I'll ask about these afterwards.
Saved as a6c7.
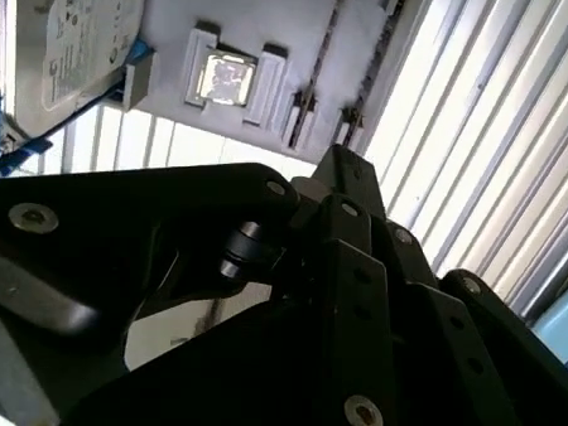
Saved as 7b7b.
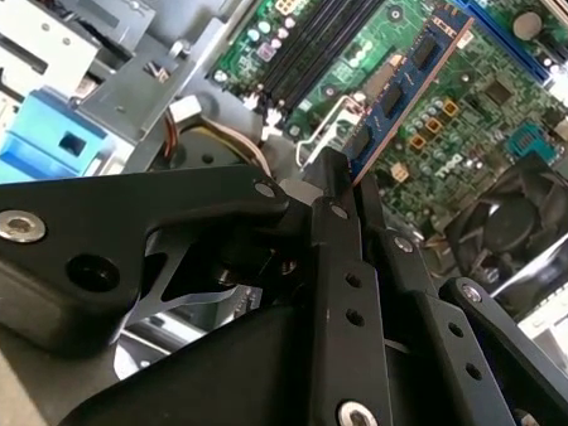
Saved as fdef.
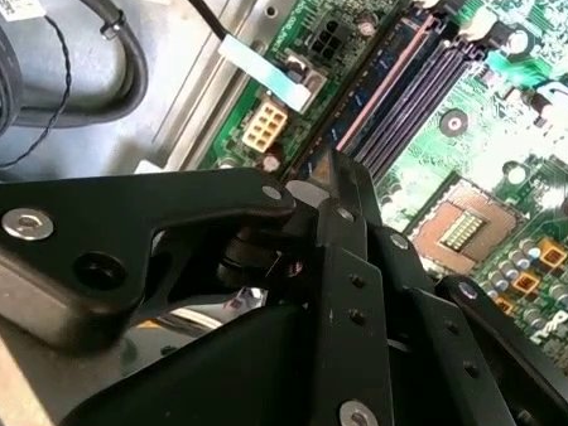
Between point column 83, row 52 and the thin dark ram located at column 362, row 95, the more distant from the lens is point column 83, row 52.
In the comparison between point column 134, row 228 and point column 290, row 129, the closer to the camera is point column 134, row 228.
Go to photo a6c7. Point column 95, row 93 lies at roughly 29.8 centimetres from the camera.
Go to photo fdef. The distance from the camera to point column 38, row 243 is 6.9 centimetres.
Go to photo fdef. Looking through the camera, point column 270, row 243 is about 11.3 centimetres away.
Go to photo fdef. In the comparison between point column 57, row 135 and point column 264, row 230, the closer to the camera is point column 264, row 230.
